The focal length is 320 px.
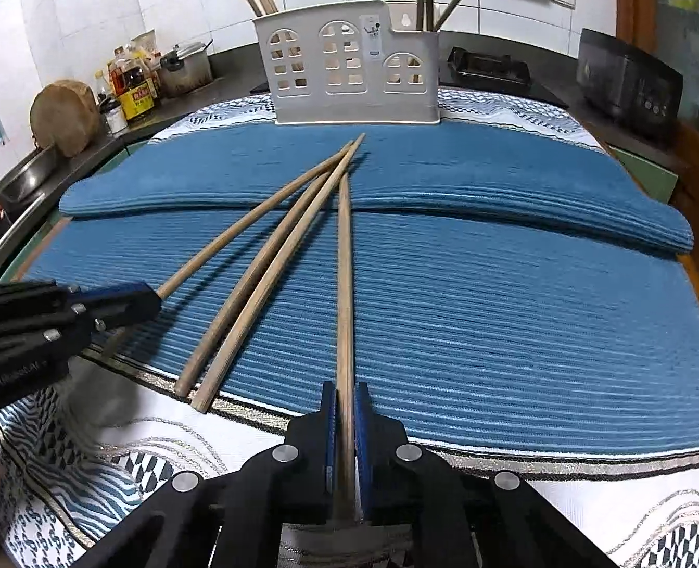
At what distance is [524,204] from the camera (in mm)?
186

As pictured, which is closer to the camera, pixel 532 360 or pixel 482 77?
pixel 532 360

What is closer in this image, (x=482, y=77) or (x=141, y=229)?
(x=141, y=229)

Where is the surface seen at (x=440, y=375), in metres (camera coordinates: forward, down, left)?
(0.130, 0.039, -0.039)

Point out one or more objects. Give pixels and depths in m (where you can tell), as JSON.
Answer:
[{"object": "patterned tablecloth", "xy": [602, 504]}, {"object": "pot", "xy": [186, 64], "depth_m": 0.824}, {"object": "black appliance", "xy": [628, 88]}]

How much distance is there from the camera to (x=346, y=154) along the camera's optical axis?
250 mm

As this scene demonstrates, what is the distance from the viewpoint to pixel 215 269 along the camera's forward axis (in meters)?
0.190

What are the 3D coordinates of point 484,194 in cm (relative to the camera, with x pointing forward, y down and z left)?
(19.4, -6.0, -8.9)

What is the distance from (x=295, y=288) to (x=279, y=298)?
0.034 feet

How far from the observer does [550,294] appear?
152 mm

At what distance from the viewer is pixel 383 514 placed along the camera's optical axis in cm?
6.0

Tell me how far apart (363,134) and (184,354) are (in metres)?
0.241

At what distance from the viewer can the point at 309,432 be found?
8.7cm

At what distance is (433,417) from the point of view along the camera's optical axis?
11.7 cm

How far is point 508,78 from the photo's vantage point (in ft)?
2.081

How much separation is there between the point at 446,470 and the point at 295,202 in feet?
0.614

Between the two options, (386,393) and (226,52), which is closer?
(386,393)

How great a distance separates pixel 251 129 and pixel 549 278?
35.9cm
